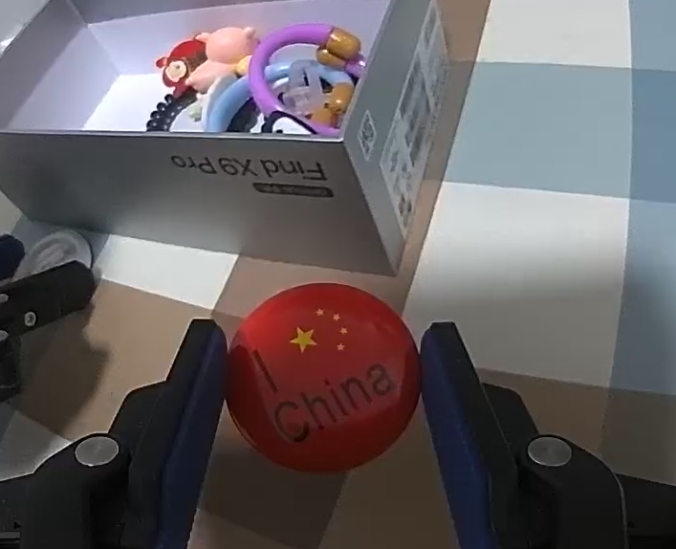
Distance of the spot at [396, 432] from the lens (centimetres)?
12.3 centimetres.
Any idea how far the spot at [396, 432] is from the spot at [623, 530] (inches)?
2.5 inches.
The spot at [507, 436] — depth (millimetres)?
87 millimetres.
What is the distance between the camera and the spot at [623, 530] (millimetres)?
65 millimetres.
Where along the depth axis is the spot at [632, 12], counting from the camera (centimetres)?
20.9 centimetres.
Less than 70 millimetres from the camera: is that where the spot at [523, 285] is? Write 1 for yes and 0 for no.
0
